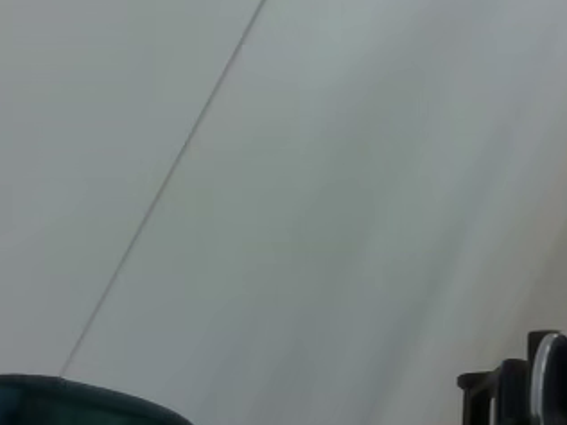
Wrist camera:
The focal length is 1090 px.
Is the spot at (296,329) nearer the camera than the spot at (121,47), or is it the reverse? Should be the spot at (121,47).
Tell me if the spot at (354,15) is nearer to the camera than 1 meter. Yes.
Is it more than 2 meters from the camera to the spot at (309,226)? No.
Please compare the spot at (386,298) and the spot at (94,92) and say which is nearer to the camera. Should be the spot at (94,92).
